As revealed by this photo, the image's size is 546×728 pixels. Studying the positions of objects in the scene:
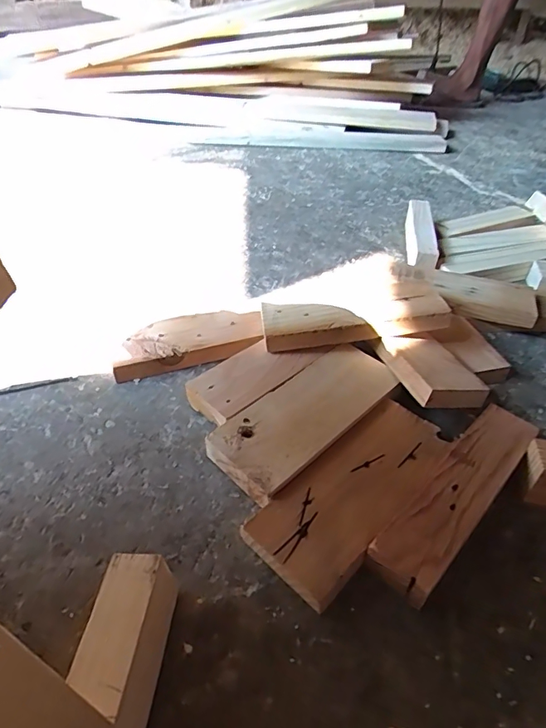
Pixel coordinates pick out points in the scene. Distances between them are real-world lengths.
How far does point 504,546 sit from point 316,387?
0.694ft

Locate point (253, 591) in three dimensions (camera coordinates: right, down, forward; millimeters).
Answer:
(-14, 169, 341)

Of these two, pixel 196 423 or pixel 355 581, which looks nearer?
pixel 355 581

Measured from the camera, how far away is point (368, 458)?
41.0 cm

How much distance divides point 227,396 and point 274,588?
0.179 metres

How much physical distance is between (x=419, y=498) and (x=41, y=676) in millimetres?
280

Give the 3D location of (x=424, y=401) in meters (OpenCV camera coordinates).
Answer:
(0.143, 0.036, 0.437)

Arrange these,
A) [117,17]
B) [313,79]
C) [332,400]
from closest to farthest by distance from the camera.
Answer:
[332,400], [313,79], [117,17]

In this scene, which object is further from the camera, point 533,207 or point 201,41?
point 201,41

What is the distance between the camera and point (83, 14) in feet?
7.172

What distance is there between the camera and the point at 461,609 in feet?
1.108

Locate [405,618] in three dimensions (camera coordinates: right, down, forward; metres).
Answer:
(0.094, 0.181, 0.329)

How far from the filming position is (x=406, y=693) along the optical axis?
29.5 cm

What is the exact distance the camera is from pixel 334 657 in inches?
12.15

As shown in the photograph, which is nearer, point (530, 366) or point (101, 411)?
point (101, 411)

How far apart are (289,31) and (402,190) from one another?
29.45 inches

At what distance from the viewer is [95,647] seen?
0.856 ft

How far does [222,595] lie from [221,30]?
1.668 metres

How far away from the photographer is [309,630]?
32.2 centimetres

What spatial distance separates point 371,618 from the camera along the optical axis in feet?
1.076

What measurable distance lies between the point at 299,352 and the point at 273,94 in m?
1.242

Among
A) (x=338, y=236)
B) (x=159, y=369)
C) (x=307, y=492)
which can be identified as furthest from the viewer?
(x=338, y=236)

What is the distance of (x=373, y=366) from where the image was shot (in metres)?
0.496
